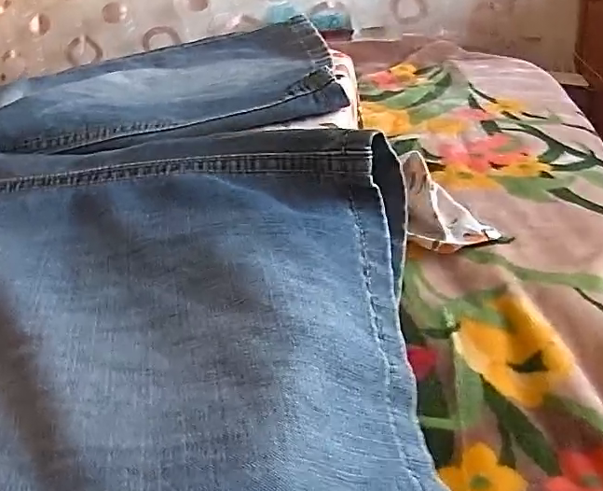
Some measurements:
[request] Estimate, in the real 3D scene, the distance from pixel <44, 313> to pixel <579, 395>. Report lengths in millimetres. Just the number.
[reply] 391
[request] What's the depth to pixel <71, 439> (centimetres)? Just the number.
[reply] 12.9
